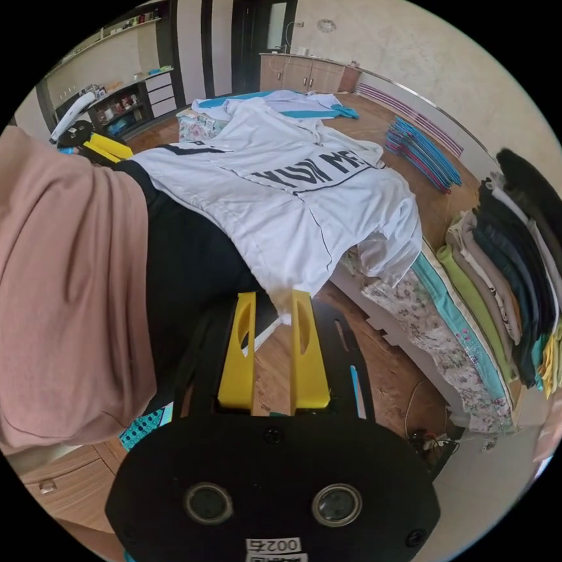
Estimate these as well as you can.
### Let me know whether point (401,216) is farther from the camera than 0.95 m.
No

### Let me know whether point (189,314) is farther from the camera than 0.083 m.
Yes

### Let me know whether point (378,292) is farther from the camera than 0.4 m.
Yes

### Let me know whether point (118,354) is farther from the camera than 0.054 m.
Yes

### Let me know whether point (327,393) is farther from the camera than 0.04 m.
Yes

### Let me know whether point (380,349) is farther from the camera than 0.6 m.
Yes

